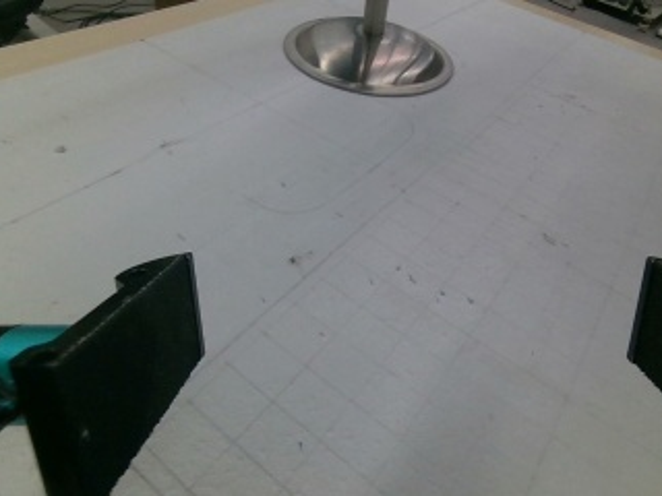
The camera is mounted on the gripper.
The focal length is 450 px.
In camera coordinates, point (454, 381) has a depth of 7 inches.
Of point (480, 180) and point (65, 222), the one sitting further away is point (480, 180).
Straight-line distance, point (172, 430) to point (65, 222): 5 inches.
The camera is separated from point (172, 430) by 6 inches.
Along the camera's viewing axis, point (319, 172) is 11 inches out.
